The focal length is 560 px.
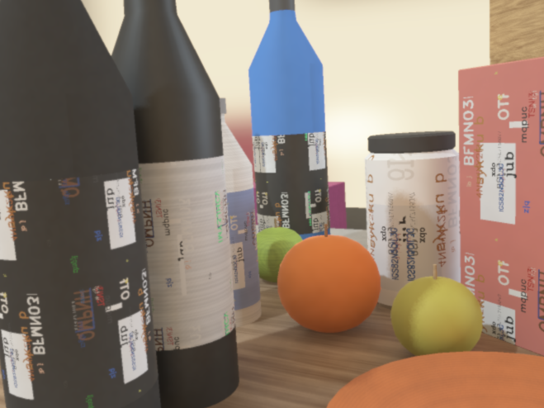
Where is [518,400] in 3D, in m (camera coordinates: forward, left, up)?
(0.317, -0.138, -0.110)

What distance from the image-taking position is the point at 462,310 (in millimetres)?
363

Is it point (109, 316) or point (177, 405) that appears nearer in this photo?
point (109, 316)

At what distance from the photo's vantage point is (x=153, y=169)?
31.0 cm

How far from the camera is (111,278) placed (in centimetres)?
25.2

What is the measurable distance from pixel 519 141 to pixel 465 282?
0.391 ft

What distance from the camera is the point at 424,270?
468mm

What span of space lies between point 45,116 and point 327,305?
25.2 cm

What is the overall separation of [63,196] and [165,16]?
0.454ft

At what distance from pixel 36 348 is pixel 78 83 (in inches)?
4.68

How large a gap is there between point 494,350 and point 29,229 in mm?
321

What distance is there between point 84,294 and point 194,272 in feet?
0.29

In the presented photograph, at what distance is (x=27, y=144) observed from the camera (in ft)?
0.76

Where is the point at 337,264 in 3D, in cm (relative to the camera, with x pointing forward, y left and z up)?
(41.5, -4.8, -4.5)

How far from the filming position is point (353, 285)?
1.356 ft

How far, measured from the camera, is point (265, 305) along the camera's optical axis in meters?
0.52

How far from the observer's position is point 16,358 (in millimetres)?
249

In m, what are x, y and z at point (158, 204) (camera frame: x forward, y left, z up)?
(0.313, 0.064, 0.000)

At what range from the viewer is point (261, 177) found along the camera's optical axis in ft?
2.13
